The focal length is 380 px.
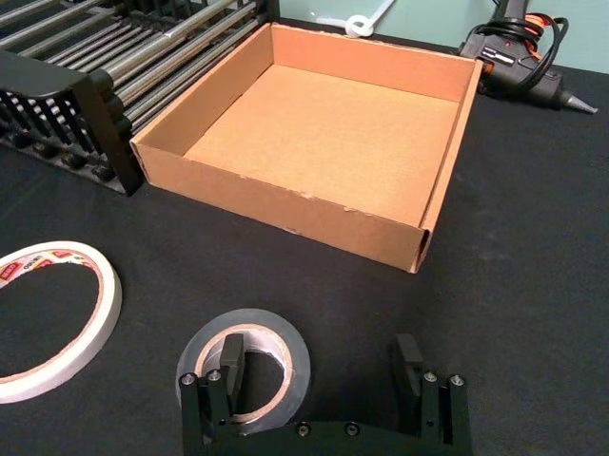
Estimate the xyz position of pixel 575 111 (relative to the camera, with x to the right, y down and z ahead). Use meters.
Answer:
(0.238, -0.108, 0.328)

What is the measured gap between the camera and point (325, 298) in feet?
0.70

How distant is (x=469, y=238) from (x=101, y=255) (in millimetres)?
229

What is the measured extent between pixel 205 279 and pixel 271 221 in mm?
57

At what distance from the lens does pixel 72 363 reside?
7.32 inches

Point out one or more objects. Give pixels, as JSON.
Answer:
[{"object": "silver tape", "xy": [248, 365]}]

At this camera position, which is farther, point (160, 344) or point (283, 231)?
point (283, 231)

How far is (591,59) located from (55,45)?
0.54m

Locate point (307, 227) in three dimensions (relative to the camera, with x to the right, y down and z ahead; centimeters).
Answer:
(0.1, -0.4, 23.5)

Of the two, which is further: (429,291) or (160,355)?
(429,291)

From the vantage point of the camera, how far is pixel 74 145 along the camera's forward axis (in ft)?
0.90

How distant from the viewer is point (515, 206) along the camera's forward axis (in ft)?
0.84

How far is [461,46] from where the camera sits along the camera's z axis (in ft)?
1.10

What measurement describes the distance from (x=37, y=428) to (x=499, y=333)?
0.23 metres

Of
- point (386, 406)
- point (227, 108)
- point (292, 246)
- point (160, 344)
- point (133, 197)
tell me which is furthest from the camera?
point (227, 108)

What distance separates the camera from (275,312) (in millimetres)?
209

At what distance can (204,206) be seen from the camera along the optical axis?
263 millimetres

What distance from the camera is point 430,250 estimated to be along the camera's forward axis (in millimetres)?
235
